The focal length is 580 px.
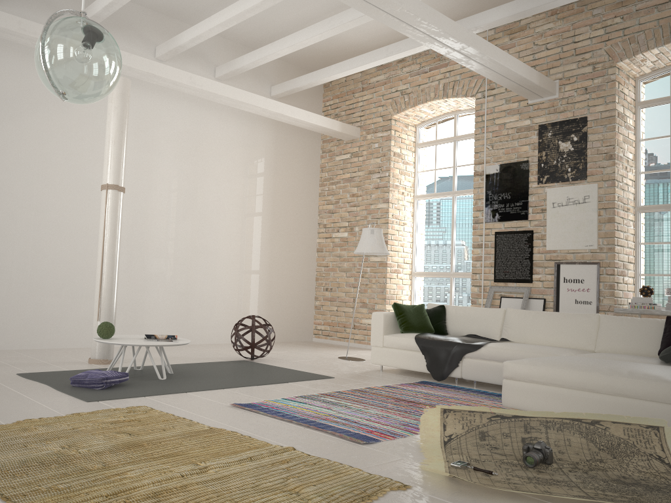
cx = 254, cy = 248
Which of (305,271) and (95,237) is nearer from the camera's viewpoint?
(95,237)

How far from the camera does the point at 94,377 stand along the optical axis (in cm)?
463

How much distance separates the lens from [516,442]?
3377mm

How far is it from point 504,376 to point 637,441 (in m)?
1.15

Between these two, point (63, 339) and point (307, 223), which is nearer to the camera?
point (63, 339)

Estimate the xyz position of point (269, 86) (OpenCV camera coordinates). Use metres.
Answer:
(0.25, -2.71, 9.78)

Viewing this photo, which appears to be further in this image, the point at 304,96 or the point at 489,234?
the point at 304,96

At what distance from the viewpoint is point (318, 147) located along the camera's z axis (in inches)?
414

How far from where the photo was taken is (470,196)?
896 centimetres

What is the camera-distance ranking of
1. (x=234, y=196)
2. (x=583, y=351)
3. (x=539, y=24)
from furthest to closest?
(x=234, y=196) > (x=539, y=24) > (x=583, y=351)

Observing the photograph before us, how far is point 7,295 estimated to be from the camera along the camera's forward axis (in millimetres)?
6998

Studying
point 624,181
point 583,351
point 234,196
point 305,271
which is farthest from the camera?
point 305,271

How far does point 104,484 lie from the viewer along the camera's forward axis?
98.3 inches

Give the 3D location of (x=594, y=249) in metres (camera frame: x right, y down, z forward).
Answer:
(4.02, 0.02, 6.92)

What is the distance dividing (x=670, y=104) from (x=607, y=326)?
10.9 feet

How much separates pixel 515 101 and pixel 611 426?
5.57 m

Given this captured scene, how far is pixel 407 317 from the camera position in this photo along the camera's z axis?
6619 millimetres

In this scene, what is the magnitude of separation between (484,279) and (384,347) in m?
2.26

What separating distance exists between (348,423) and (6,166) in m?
5.24

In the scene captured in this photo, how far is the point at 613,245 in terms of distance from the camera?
6774 millimetres

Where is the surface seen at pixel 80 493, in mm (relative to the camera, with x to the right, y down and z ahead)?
(-710, 997, 2375)

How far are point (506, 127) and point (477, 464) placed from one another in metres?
5.97

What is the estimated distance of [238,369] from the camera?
6.21 m
